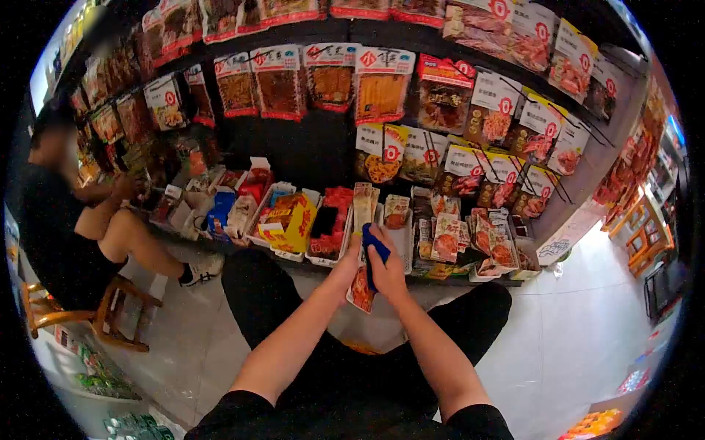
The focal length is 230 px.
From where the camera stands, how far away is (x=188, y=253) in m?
0.818

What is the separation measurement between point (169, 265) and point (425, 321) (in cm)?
108.2

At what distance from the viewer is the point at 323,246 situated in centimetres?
75.1

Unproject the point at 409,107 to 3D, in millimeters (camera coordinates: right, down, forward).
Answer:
(188, -326, 626)

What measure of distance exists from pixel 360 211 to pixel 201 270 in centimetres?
75.4

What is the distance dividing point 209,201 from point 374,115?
0.772 metres

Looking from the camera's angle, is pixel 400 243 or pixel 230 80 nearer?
pixel 230 80

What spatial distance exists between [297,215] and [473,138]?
2.130 feet

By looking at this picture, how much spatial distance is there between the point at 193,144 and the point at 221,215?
33.0 centimetres

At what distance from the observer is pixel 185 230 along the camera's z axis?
80.8 centimetres

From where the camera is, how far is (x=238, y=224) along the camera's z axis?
0.806 meters

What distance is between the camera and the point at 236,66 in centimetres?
54.5

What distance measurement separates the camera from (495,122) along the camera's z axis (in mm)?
575

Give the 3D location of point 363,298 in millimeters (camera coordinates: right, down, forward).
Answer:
(27, 164, 409)

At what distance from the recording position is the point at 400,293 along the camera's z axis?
0.395 m

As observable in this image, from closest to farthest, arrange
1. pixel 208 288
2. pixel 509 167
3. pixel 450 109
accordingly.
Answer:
pixel 450 109 → pixel 509 167 → pixel 208 288

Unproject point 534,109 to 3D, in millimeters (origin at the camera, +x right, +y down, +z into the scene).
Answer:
(593, -331, 479)

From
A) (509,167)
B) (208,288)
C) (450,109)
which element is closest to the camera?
(450,109)

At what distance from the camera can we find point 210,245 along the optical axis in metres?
0.829

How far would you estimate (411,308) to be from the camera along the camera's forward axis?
0.366m

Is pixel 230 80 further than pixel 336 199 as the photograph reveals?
No

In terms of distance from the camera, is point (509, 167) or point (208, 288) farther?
point (208, 288)

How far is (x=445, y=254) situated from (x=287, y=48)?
793 mm
